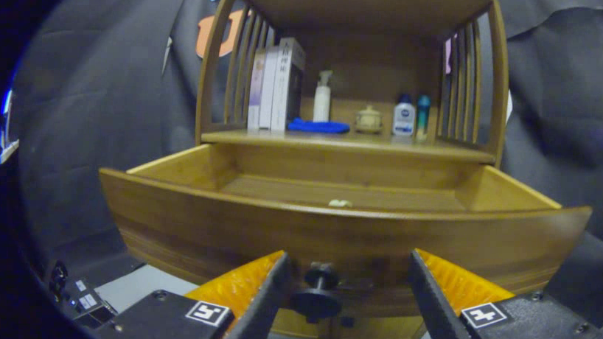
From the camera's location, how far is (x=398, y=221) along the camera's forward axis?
0.422 ft

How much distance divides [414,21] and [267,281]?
2.189ft

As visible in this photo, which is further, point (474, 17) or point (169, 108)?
point (169, 108)

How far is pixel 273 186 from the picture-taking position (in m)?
0.475

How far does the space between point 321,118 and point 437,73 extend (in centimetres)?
38.6

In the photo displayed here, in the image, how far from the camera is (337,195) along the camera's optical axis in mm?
431

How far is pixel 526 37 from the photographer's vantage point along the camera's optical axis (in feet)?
1.483

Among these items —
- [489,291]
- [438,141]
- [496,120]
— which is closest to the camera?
[489,291]

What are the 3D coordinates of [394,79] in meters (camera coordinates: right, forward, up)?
(0.260, 0.608, 0.302)

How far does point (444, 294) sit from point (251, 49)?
642 mm

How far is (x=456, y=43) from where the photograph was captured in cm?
43.0

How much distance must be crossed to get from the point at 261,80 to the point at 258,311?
571 mm

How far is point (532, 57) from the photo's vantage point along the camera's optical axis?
1.516ft

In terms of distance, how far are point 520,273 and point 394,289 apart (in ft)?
0.394

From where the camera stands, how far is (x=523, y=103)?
587mm

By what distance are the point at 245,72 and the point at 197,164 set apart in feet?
1.030

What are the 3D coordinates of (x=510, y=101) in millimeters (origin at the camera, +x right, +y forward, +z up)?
(862, 670, 337)

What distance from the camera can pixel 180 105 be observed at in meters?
1.053

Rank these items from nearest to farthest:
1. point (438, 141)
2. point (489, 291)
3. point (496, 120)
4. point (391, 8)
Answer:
point (489, 291) → point (496, 120) → point (391, 8) → point (438, 141)

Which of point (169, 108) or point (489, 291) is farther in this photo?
point (169, 108)

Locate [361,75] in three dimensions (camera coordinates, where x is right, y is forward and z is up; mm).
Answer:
(164, 628, 316)

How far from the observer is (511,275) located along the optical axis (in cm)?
12.1

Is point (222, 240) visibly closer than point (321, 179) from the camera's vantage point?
Yes
